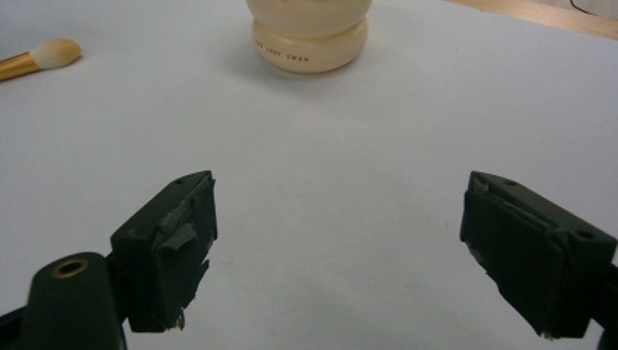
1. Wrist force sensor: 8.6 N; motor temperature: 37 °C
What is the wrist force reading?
8.6 N
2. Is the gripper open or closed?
It is open.
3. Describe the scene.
A dark gripper with two worn fingers reaches over a plain white surface. A rounded cream object with small reddish lettering stands at the top, and a brush with a gold handle and pale bristles lies at the upper left. A strip of wood-coloured surface shows at the top right.
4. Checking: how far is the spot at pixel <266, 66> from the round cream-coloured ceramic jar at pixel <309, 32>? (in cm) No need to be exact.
6 cm
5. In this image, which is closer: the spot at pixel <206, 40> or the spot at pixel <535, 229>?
the spot at pixel <535, 229>
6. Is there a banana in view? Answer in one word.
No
